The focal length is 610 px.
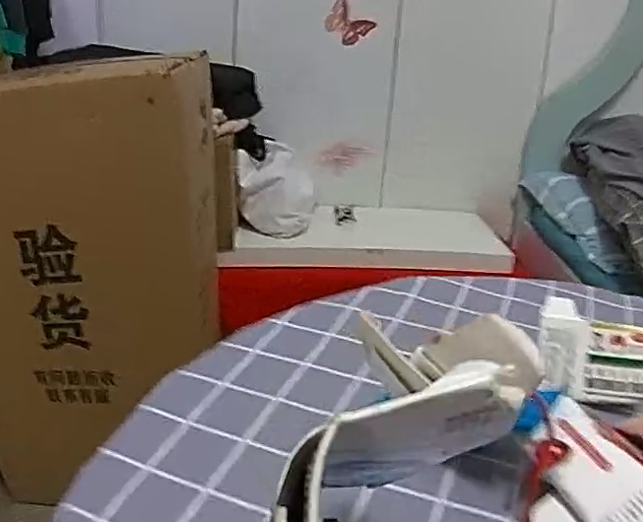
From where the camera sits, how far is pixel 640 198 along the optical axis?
3.724 feet

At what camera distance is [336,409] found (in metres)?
0.313

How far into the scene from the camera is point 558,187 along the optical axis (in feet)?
4.813

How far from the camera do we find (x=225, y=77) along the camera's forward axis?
132.1 cm

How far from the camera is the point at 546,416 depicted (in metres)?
0.261

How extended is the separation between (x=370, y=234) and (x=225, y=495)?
46.38 inches

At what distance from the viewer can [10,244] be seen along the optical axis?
855mm

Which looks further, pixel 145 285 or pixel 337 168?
pixel 337 168

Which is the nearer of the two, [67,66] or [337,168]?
[67,66]

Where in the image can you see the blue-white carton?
(425,421)

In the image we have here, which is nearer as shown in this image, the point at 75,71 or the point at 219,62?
the point at 75,71

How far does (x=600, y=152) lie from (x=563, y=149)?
0.160 metres

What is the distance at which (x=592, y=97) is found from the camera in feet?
4.844

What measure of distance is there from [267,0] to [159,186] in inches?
30.29

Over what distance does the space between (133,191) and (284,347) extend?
557 mm

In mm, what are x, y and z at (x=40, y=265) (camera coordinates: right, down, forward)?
(-433, -8, 873)

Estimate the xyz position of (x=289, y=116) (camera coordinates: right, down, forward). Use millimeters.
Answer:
(-79, -369, 1512)

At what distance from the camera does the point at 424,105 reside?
1.513 meters
